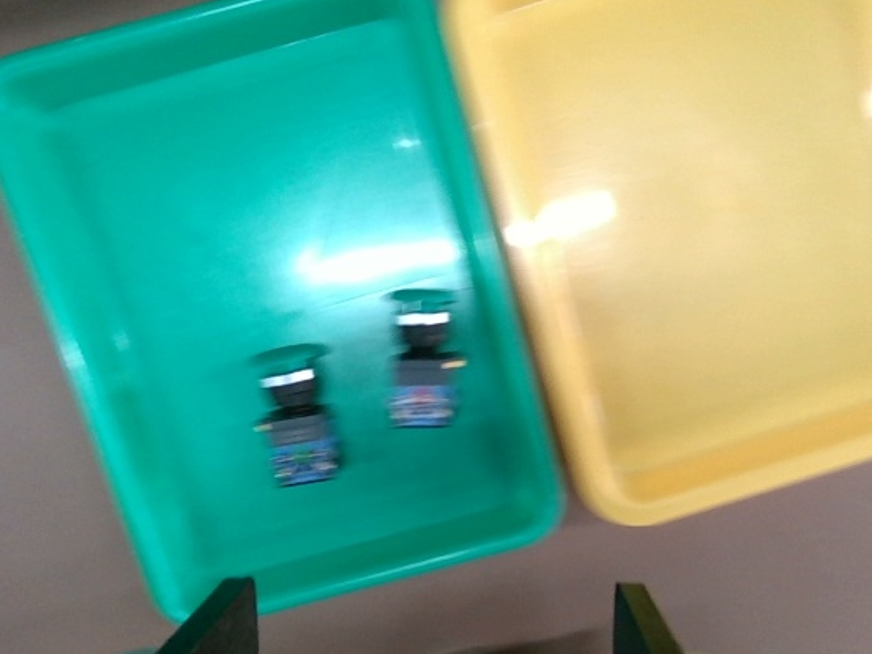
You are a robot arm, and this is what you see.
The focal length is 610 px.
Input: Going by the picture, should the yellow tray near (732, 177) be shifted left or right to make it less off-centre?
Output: left
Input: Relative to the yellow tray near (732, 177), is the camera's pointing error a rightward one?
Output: no
